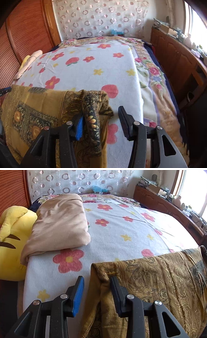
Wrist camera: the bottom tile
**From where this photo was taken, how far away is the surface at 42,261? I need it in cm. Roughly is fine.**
Around 14 cm

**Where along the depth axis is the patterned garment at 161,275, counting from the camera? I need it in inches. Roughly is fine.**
Around 6 in

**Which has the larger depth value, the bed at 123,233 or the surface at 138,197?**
The surface at 138,197

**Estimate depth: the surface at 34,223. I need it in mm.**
Around 187 mm

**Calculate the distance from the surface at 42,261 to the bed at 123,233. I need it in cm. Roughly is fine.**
Around 18 cm

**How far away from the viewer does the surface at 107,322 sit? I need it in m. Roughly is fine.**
Around 0.09 m

